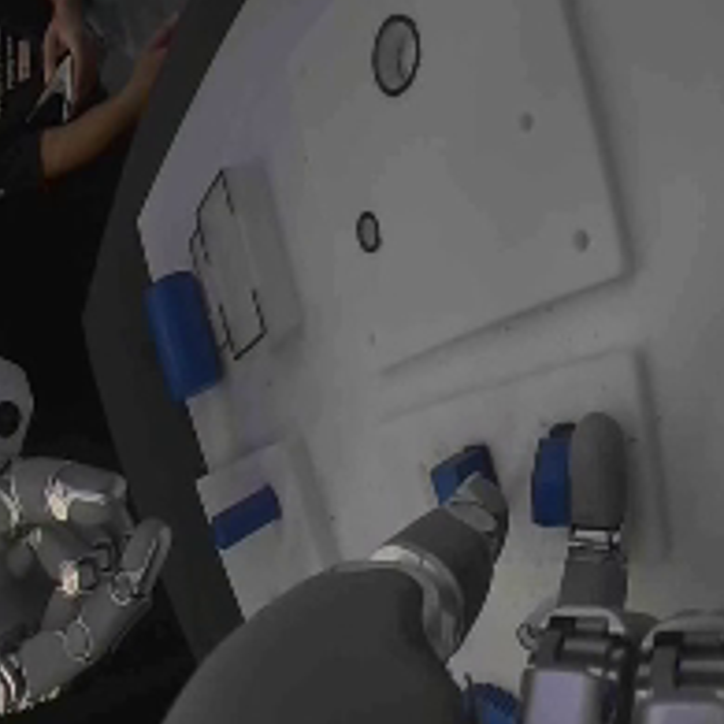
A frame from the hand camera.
How much is the distance from the point at (477, 328) to the point at (321, 347) (centimetres)? Number only.
=> 9.7
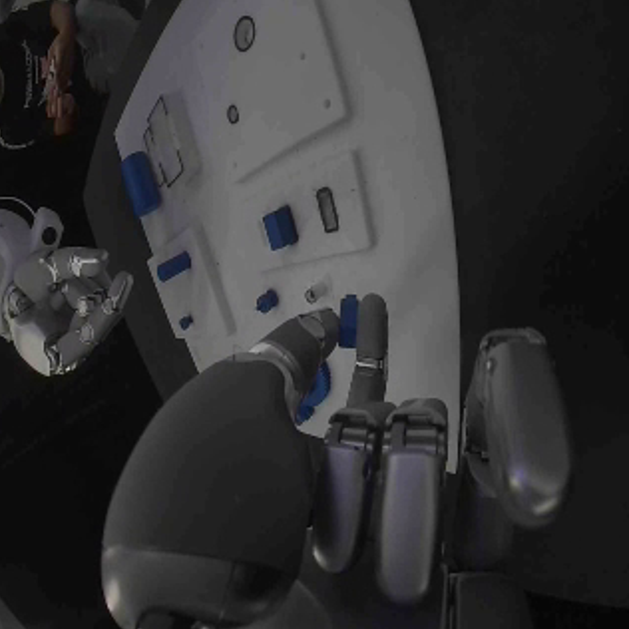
How much is the distance from the point at (534, 269) to the point at (271, 245) (centimetres)? Number only.
=> 17.2
